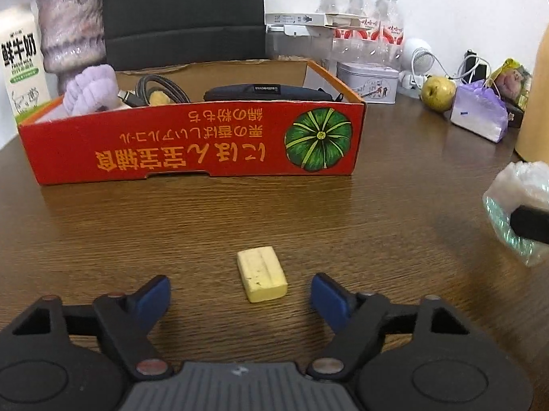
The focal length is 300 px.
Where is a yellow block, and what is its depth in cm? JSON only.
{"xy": [263, 273], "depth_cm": 16.0}
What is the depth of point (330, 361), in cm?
6.2
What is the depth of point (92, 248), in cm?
19.6
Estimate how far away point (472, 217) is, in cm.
21.0
